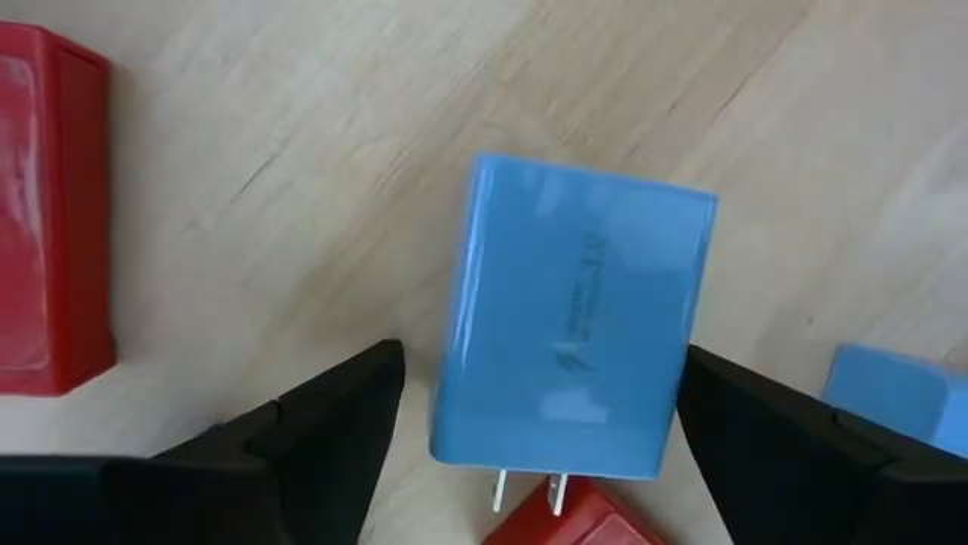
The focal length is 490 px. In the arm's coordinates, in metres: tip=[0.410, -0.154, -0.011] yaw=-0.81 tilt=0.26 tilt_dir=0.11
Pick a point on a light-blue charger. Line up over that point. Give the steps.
Light-blue charger: pixel (572, 333)
Going straight down, the gripper lands at: (533, 362)
Offset right in the image ≈ 0.000 m
Offset up in the image ≈ 0.013 m
Image right, in the arm's axes = (cos(yaw), sin(yaw)) = (cos(-0.81), sin(-0.81)) = (0.689, -0.724)
Image up, in the arm's axes = (-sin(yaw), cos(yaw)) = (0.724, 0.689)
Move = offset right * image right + offset up * image up = 0.000 * (0.689, -0.724) + 0.013 * (0.724, 0.689) = (0.009, 0.009) m
Target = tip + move = (0.410, -0.154) + (0.009, 0.009) = (0.419, -0.145) m
Distance to move = sqrt(0.009^2 + 0.009^2) = 0.013 m
Already lined up (within 0.02 m)? 0.013 < 0.02, so yes
